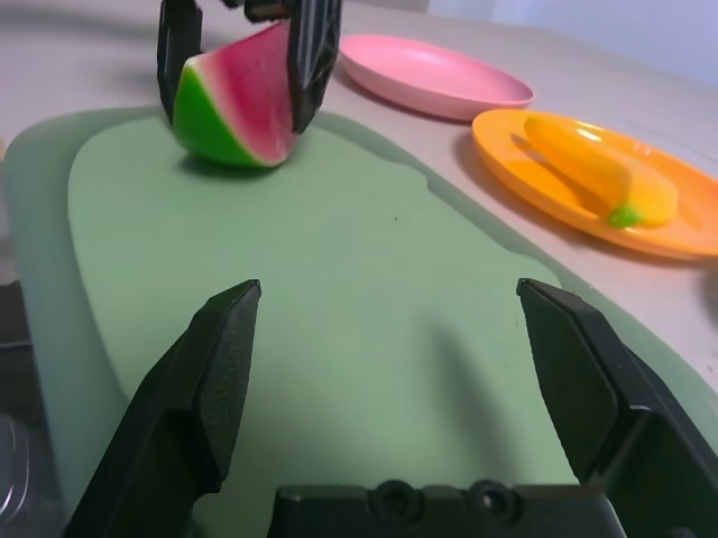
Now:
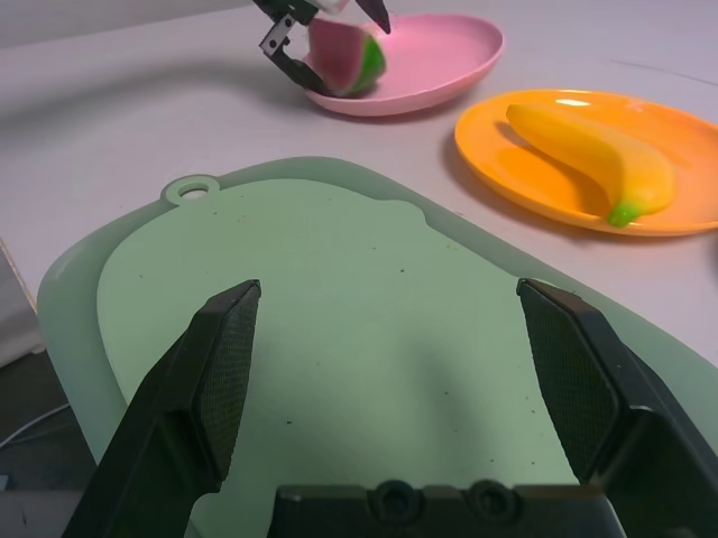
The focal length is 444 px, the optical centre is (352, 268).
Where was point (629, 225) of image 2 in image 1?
[627, 231]
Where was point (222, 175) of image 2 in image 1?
hidden
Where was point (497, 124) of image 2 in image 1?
[514, 136]
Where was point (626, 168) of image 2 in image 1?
[633, 182]
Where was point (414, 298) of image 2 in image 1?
[405, 245]
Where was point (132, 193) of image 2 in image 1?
[140, 97]
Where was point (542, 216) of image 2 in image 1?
[542, 215]
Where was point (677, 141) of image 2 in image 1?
[678, 188]
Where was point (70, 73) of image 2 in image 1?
out of view
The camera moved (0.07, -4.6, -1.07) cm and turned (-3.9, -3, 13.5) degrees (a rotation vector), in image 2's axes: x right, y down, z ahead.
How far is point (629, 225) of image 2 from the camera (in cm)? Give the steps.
In image 1: (627, 231)
Lens distortion: small
Corrected for the turn = (627, 231) rotated by (3.9, 3, -13.5) degrees = (643, 130)
Parallax in y = 130 - 225 = -95 px
Pixels from centre = 130 - 268 = -138 px
Depth = (focal length * move down - pixels from centre * move ahead) / parallax = (444 * (-4.6) - (-138) * (-1.07)) / (-95) = (-2042.4 - 147.66) / (-95) = -2190.06 / (-95) = 23.1 cm
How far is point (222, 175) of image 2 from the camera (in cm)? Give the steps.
In image 1: hidden, so can't triangulate
Depth by eye ~ 30.6 cm
